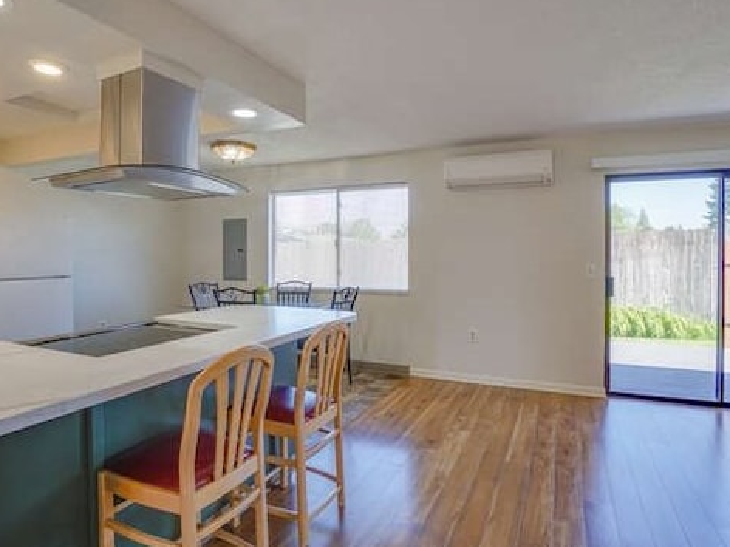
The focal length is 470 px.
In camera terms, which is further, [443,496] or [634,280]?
[634,280]

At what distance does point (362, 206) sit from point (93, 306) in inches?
126

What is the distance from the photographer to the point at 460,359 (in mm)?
4782

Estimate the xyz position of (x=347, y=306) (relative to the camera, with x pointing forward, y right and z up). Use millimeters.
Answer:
(5005, -190, -356)

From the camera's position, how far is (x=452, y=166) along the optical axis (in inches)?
181

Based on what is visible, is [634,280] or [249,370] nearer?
[249,370]

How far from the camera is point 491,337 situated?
15.2ft

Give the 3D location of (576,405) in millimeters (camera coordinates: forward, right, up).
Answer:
(4001, 1818, -1137)

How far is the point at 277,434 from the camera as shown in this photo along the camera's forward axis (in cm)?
212

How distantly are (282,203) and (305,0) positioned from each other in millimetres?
3882

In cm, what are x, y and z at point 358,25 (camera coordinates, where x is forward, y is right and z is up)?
(224, -3, 120)

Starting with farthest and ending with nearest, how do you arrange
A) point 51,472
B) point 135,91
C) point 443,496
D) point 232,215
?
point 232,215, point 443,496, point 135,91, point 51,472

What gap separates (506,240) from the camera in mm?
4543

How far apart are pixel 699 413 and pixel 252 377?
3.88 metres

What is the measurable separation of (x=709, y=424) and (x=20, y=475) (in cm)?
427

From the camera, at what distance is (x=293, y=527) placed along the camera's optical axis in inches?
87.9

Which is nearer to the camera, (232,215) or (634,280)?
(634,280)

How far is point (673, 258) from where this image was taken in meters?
4.09

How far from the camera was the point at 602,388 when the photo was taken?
4240mm

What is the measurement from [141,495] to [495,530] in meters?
1.58

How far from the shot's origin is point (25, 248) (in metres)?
3.88

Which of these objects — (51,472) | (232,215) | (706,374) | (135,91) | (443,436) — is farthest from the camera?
(232,215)

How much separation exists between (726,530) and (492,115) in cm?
297
